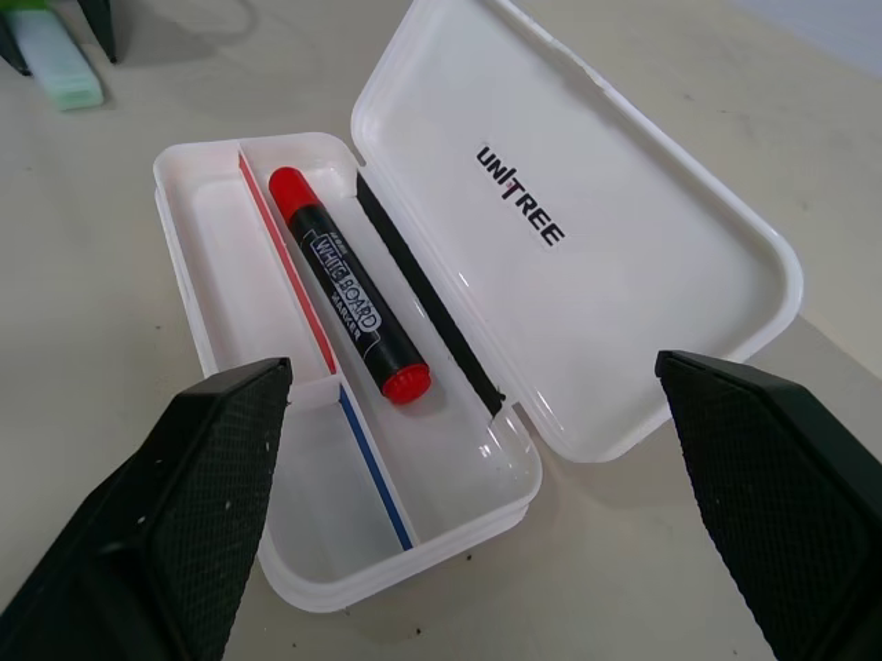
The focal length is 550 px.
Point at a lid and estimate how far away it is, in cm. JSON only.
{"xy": [580, 248], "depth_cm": 17.9}
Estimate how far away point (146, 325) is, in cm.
20.2
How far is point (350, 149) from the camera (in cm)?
28.4
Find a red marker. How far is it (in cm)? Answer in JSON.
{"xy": [396, 365], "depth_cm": 18.2}
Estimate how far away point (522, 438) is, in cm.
18.5
